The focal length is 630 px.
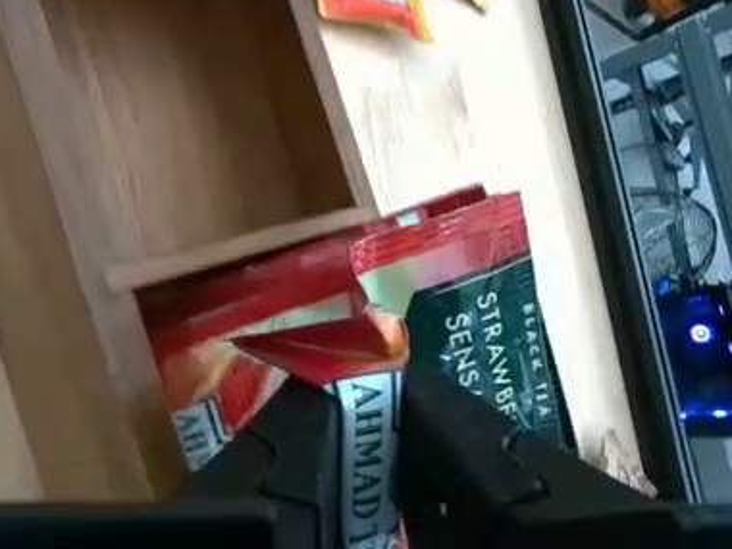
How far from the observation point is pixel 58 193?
9.5 centimetres

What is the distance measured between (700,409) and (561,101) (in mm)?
2148

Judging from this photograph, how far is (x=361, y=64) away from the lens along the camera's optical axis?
241mm

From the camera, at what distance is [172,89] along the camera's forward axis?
16.7 cm

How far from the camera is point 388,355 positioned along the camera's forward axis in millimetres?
89

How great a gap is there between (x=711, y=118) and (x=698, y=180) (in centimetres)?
38.9

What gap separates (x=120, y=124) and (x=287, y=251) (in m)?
0.072

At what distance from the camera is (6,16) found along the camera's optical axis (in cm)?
9.5

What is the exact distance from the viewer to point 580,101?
38.1cm

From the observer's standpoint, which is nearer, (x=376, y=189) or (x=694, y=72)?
(x=376, y=189)

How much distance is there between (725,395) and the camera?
2.149 m

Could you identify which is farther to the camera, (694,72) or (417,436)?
(694,72)

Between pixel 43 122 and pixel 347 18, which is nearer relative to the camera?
pixel 43 122

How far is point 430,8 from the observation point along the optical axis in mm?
290

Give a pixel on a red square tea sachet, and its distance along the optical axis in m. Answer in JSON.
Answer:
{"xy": [338, 351], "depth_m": 0.090}

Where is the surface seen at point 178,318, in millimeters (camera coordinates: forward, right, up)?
(103, -32, -8)

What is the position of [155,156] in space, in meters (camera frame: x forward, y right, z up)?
(0.160, -0.056, 0.031)

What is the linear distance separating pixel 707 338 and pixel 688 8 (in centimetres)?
206.0
